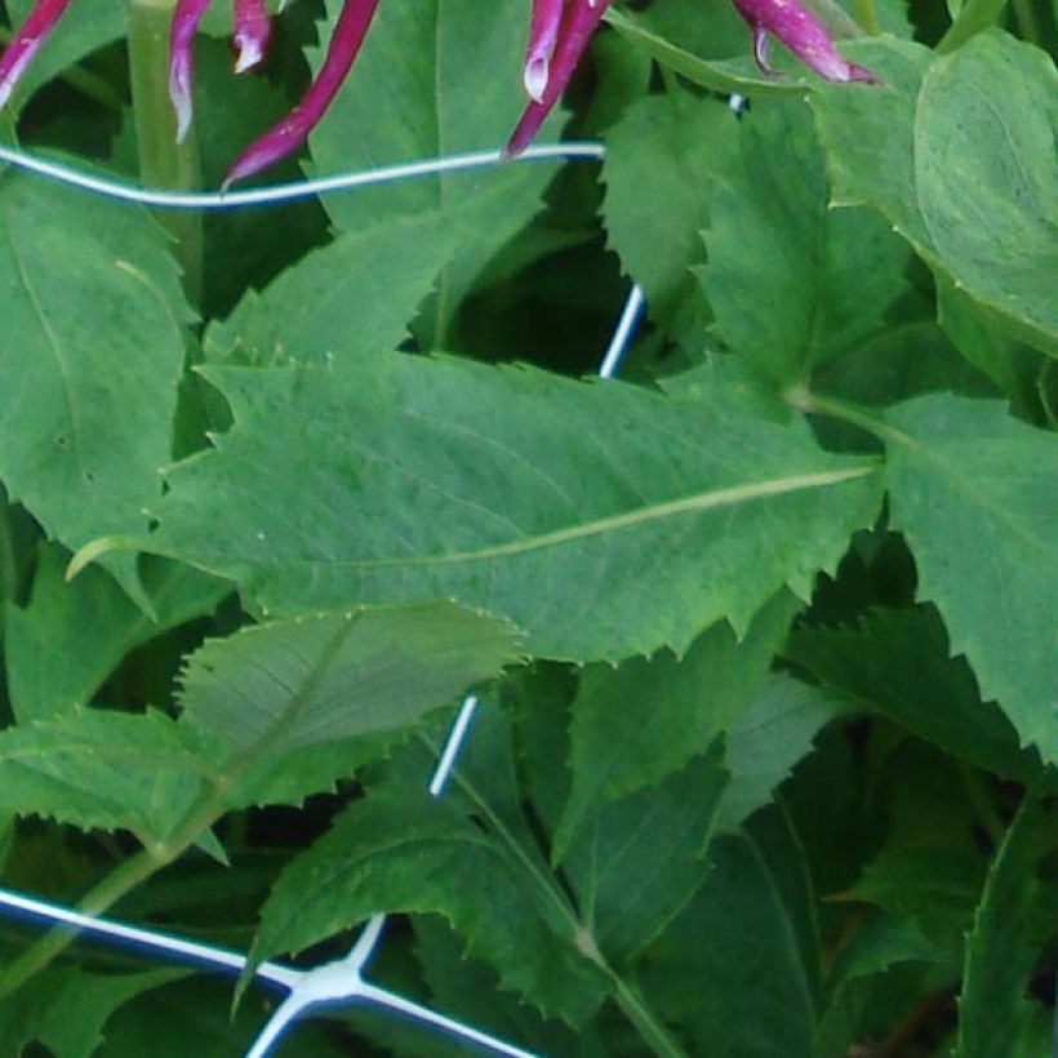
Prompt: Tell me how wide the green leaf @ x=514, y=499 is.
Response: 4.1 centimetres.

